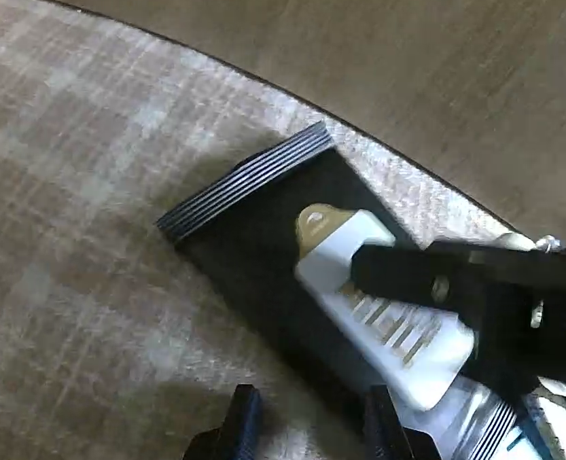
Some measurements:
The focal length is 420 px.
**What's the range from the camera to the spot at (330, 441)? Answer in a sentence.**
From the lens, the spot at (330, 441) is about 13.1 centimeters away.

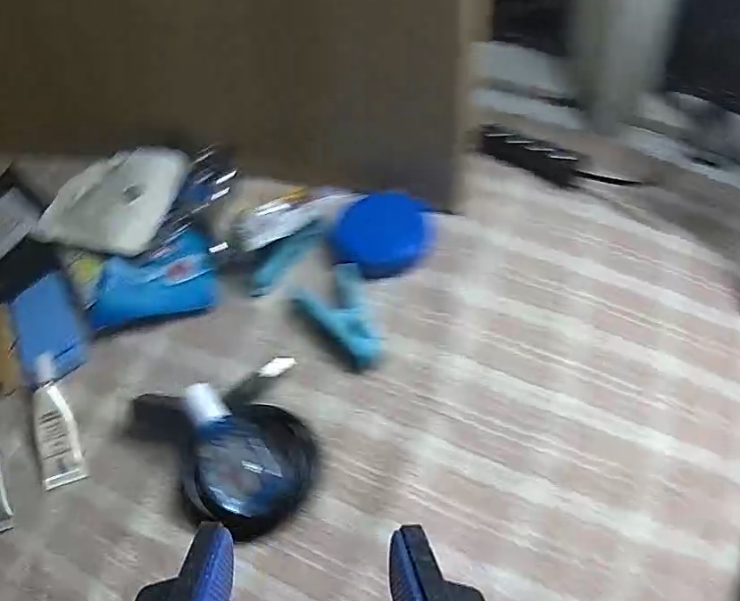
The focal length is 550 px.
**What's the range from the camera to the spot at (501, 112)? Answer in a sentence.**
From the lens, the spot at (501, 112) is about 33.8 centimeters away.

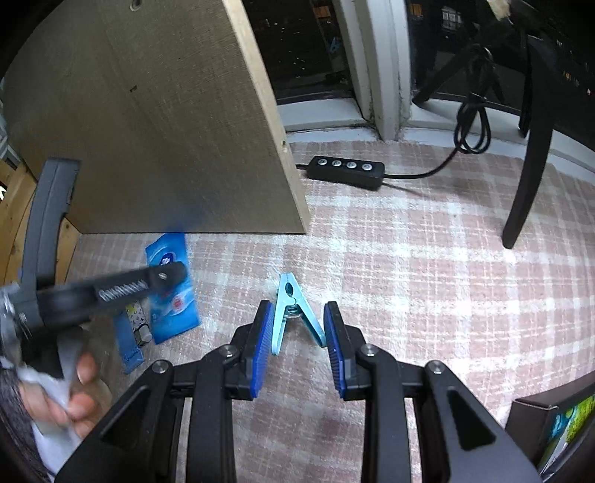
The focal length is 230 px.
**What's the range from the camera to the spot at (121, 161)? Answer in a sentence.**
From the lens, the spot at (121, 161) is about 14.1 centimeters away.

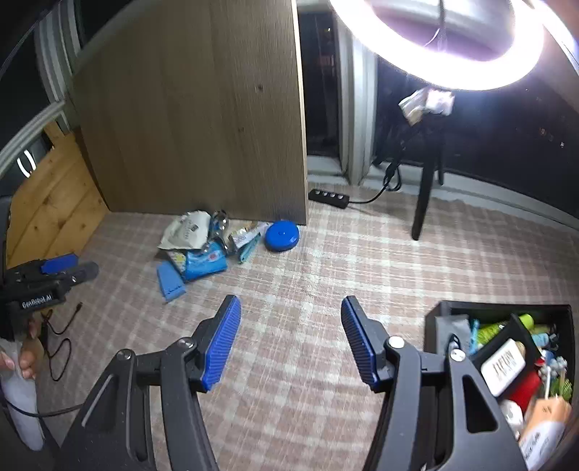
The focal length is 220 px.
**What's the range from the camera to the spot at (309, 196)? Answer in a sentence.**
From the lens, the spot at (309, 196) is about 36.6 centimeters away.

